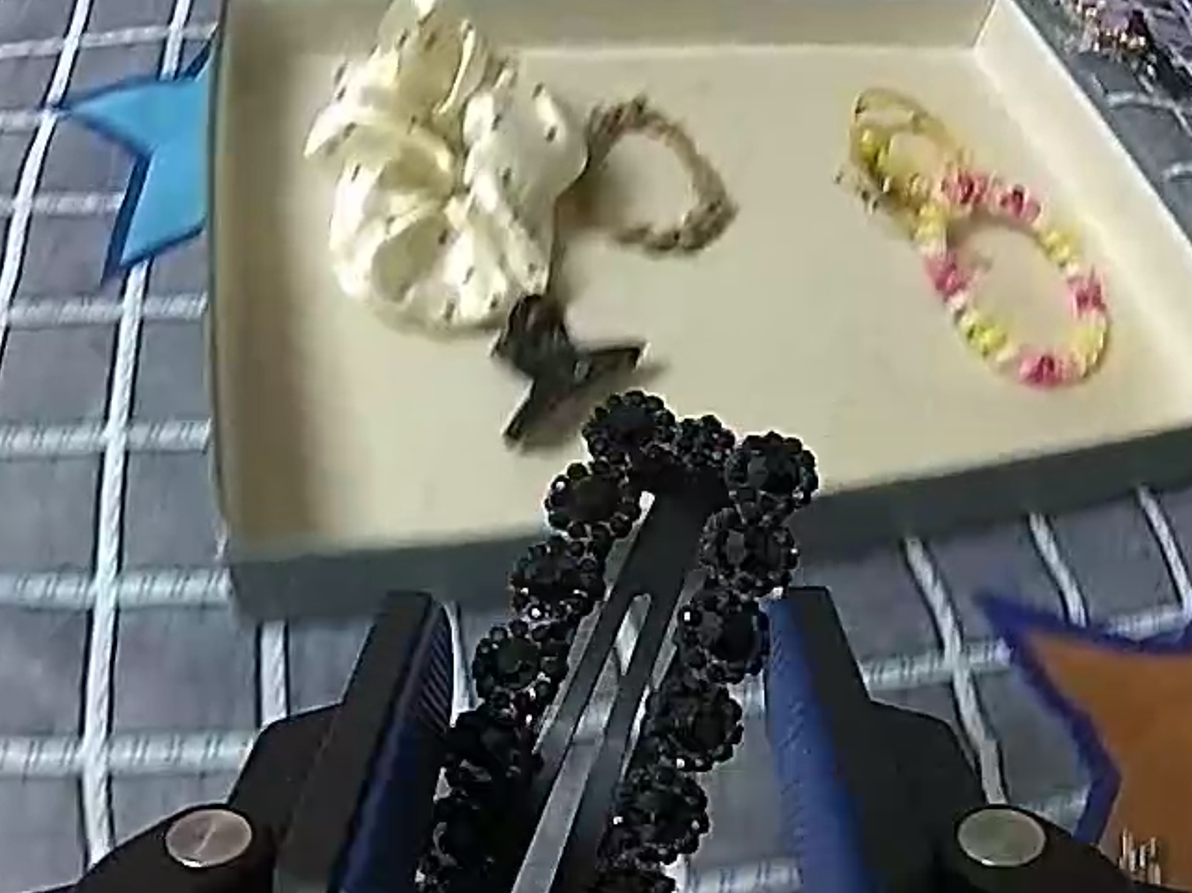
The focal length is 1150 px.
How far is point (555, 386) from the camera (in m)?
0.281
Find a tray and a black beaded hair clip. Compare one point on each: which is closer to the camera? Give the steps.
Tray: at (363, 467), depth ≈ 27.0 cm
Black beaded hair clip: at (569, 812), depth ≈ 10.7 cm
Comparison: 10.7 < 27.0
Answer: black beaded hair clip
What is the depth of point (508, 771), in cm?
11.0
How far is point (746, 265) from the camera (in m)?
0.333
